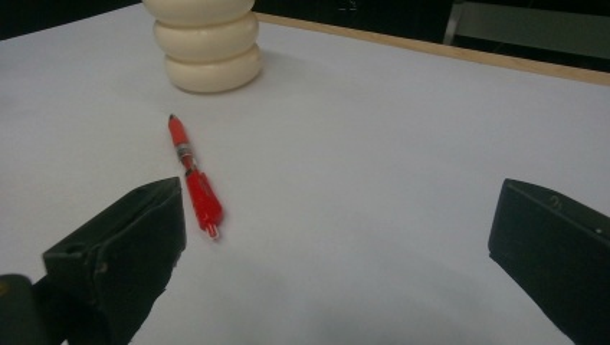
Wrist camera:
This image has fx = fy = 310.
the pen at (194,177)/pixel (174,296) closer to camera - pixel (174,296)
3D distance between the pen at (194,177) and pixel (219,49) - 14 cm
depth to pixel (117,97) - 32 cm
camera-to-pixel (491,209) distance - 20 cm
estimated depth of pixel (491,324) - 15 cm
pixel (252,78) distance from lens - 33 cm
